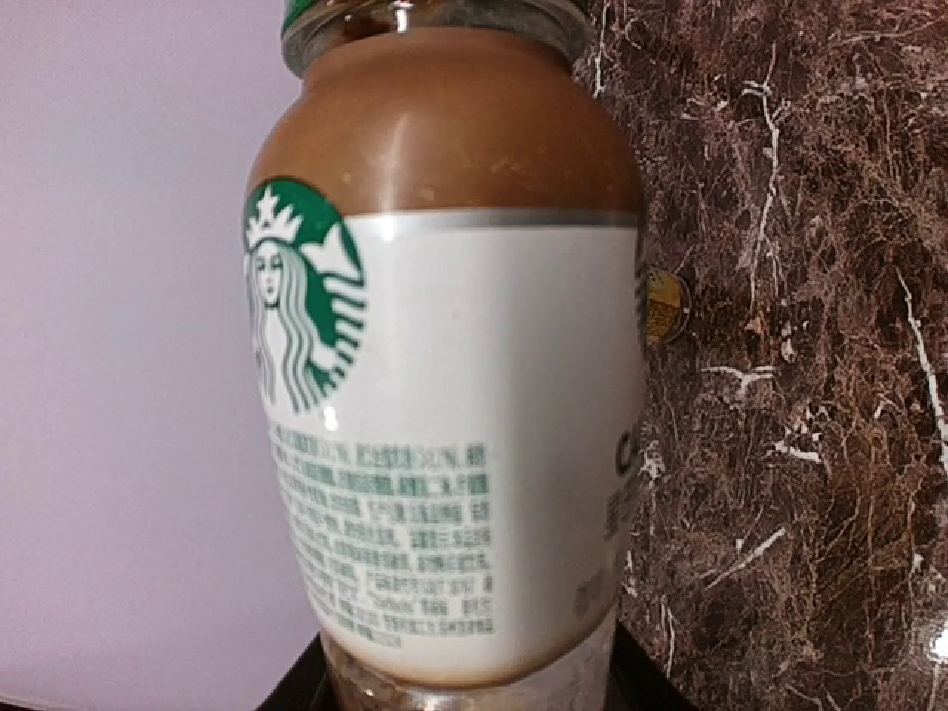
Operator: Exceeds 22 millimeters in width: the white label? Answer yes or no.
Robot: yes
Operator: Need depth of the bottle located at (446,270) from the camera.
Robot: Somewhere near 38 millimeters.
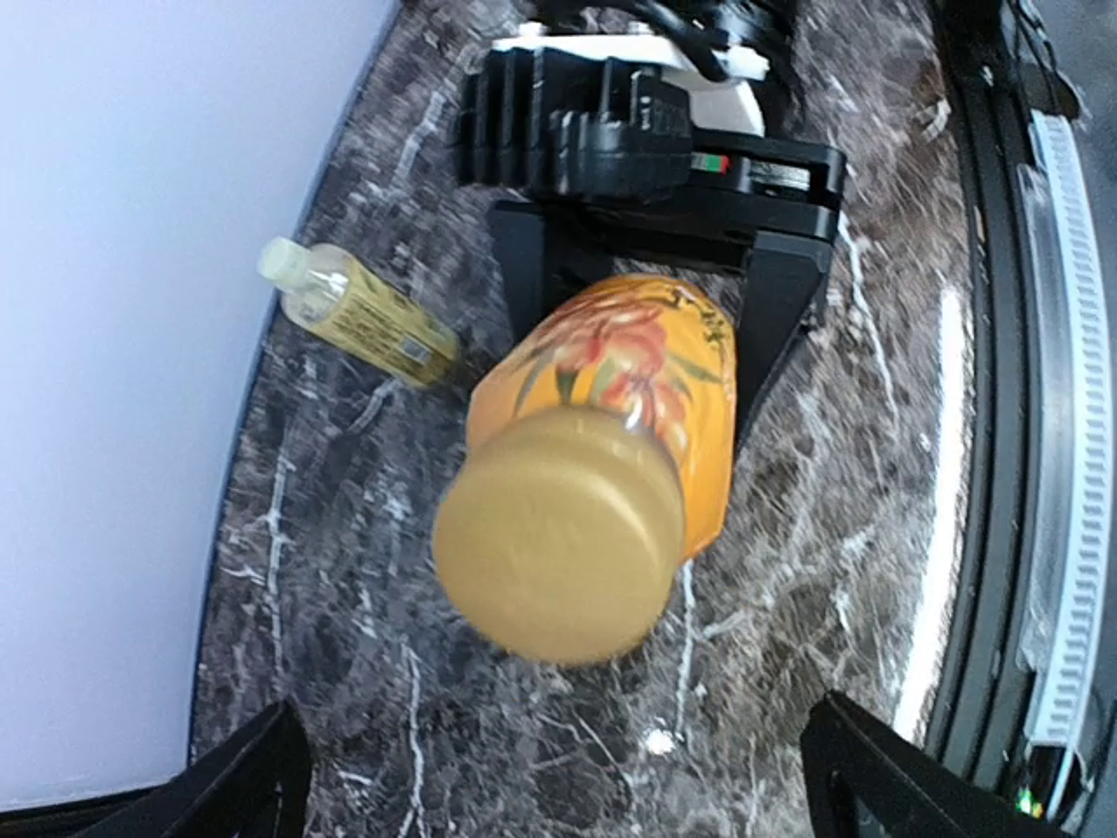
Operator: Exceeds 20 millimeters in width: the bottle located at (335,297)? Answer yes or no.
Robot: yes
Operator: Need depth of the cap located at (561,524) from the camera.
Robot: Somewhere near 95 millimeters.
